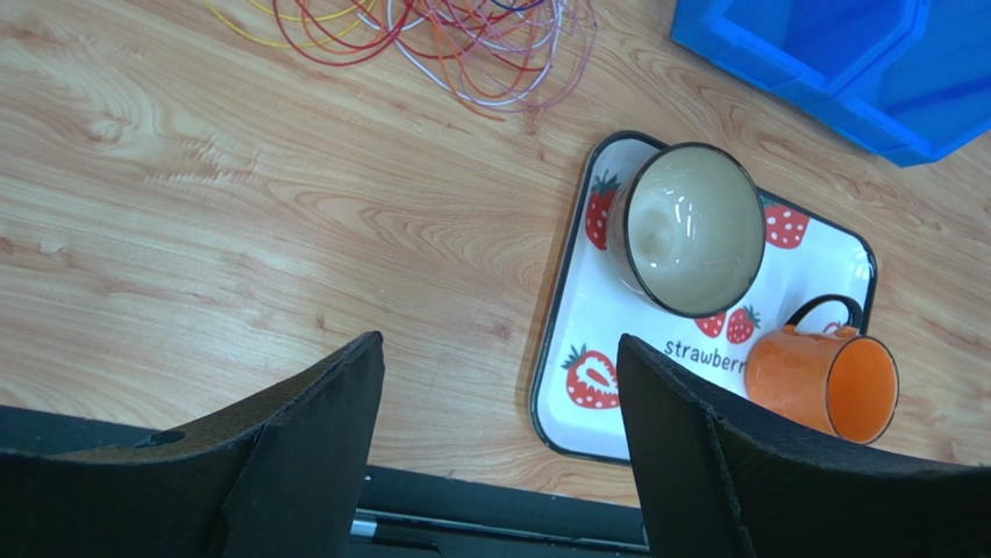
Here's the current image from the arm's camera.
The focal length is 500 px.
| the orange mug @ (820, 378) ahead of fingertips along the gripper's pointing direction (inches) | 4.6 |
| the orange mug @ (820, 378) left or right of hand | right |
